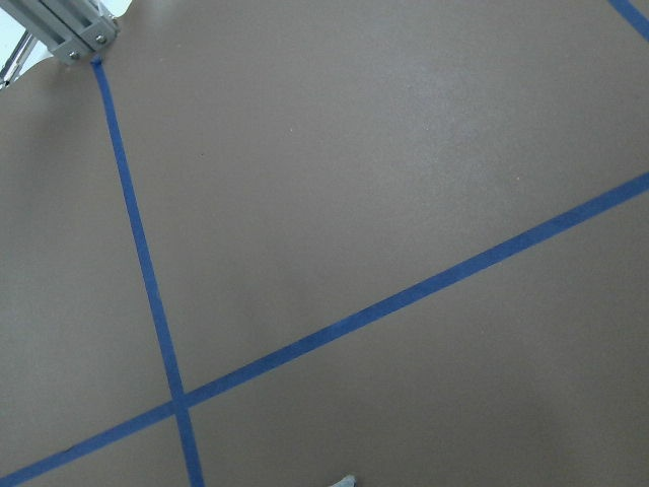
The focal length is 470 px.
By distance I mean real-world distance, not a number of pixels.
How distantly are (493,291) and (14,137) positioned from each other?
48.4 centimetres

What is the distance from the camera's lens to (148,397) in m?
0.34

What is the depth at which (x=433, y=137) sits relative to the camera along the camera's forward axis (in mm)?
336

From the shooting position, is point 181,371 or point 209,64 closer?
point 181,371

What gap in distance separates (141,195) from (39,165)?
0.14m

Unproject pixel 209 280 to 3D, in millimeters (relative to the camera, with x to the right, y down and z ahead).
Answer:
(-87, 29, 353)

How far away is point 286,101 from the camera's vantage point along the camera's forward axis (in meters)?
0.39

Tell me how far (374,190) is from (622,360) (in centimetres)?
18.2

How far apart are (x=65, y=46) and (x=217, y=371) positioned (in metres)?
0.37

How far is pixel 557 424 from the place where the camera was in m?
0.26

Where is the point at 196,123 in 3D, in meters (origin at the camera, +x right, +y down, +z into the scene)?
(-0.113, -0.104, 0.410)

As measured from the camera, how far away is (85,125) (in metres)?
0.45

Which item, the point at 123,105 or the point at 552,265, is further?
the point at 123,105

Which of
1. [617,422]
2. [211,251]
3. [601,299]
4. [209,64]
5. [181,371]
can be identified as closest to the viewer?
[617,422]

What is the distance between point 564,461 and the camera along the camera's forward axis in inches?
9.81

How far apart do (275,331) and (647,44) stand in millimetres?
317

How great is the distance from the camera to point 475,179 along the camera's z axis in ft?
1.04

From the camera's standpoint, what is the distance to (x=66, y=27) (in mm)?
453

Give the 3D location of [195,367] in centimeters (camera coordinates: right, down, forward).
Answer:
(-9.2, 8.9, 33.2)

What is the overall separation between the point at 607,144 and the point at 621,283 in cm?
9.1

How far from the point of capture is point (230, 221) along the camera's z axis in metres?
0.36

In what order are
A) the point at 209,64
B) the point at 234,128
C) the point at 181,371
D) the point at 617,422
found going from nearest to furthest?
the point at 617,422 < the point at 181,371 < the point at 234,128 < the point at 209,64

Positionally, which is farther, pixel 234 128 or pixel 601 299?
pixel 234 128
